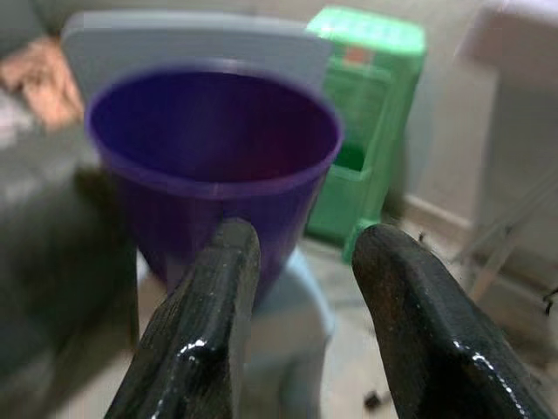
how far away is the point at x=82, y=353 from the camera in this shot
811 millimetres.
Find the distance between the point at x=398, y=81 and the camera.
772 millimetres.
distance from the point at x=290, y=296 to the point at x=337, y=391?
349 millimetres.
